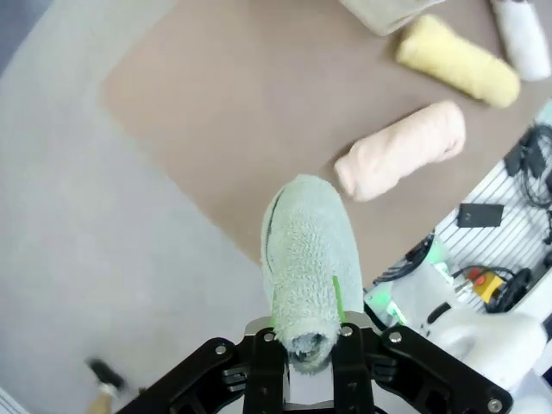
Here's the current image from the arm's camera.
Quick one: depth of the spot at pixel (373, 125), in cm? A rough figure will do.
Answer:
Roughly 48 centimetres.
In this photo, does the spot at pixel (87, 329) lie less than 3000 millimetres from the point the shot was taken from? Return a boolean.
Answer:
True
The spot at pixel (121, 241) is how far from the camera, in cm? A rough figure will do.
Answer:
Roughly 144 centimetres.
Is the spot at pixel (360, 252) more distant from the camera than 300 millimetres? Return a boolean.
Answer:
True
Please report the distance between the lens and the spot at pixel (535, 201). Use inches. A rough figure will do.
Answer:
Roughly 26 inches.
